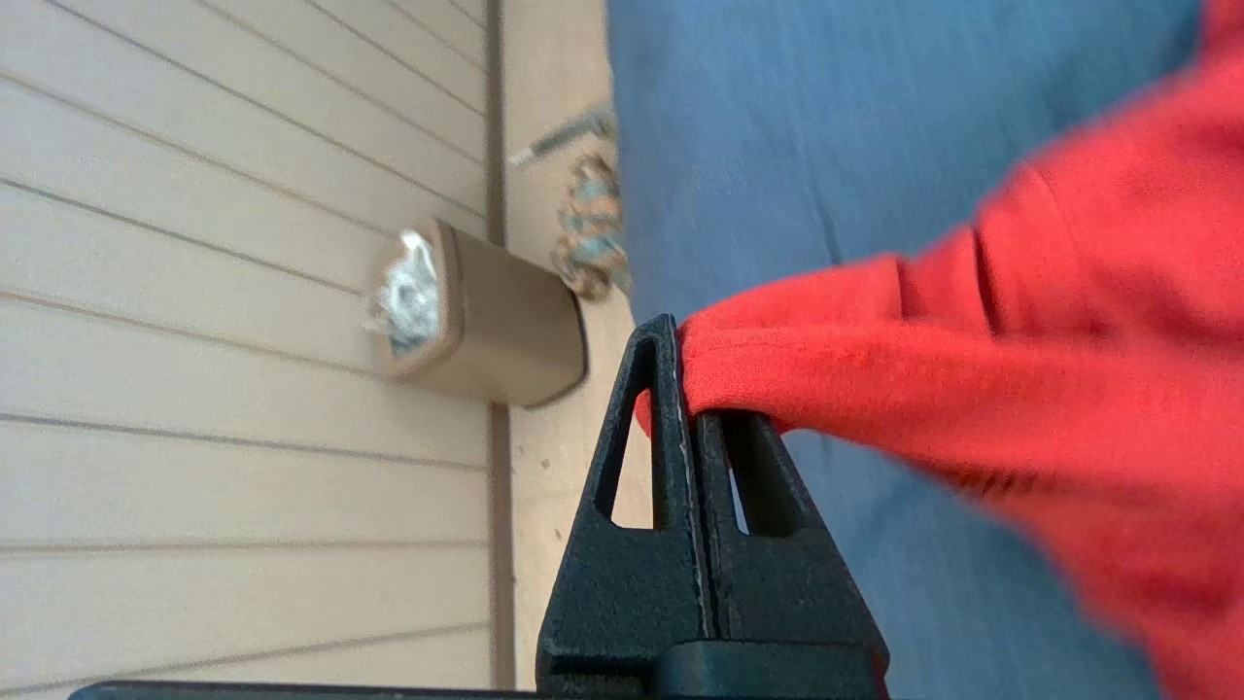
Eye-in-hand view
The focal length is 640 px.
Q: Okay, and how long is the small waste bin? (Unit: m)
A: 0.370 m
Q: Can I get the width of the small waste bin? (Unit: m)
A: 0.261 m
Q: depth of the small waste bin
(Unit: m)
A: 0.957 m
